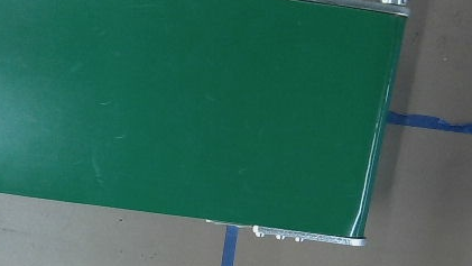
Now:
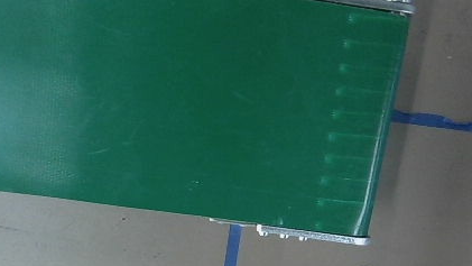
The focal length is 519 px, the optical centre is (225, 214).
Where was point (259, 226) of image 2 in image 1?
[256, 227]
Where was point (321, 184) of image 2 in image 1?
[317, 185]
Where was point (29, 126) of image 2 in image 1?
[26, 127]
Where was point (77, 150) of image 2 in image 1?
[74, 152]
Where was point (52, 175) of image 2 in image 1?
[49, 176]
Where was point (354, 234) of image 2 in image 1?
[351, 234]
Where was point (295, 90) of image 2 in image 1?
[291, 92]
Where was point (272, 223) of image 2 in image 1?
[269, 224]
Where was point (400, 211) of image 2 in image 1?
[396, 212]
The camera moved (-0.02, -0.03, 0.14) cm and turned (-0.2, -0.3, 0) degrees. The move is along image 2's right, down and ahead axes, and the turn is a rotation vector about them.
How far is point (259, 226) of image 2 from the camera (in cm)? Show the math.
In image 1: (256, 227)
Lens distortion: small
Corrected for the turn = (256, 227) rotated by (0.2, 0.3, 0) degrees = (259, 225)
Parallax in y = 225 - 226 = -1 px, too small to triangulate
Estimated depth ≈ 36.7 cm
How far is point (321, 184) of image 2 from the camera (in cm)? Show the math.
In image 1: (317, 185)
Lens distortion: small
Corrected for the turn = (317, 185) rotated by (0.2, 0.3, 0) degrees = (320, 183)
Parallax in x = 320 - 321 = -1 px, too small to triangulate
Estimated depth ≈ 35.9 cm
